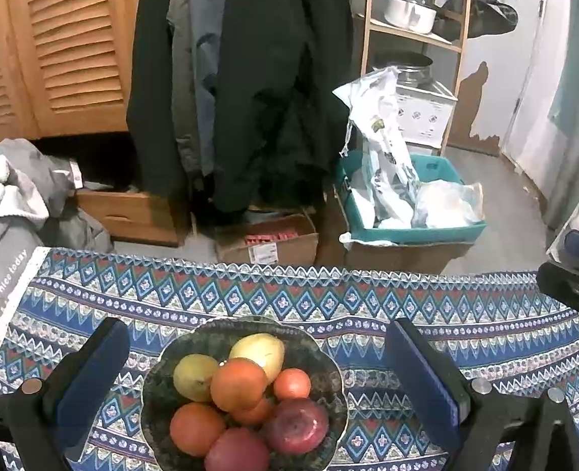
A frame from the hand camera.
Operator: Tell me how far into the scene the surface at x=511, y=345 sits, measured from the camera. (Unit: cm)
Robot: 43.3 cm
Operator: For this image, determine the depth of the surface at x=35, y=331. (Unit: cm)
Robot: 34.8 cm
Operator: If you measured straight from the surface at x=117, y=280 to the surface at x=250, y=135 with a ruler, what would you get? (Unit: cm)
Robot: 35.1 cm
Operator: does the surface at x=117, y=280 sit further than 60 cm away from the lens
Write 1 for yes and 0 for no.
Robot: 0
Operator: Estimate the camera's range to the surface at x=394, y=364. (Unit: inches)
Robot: 4.0 in
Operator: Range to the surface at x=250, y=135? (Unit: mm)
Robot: 557 mm
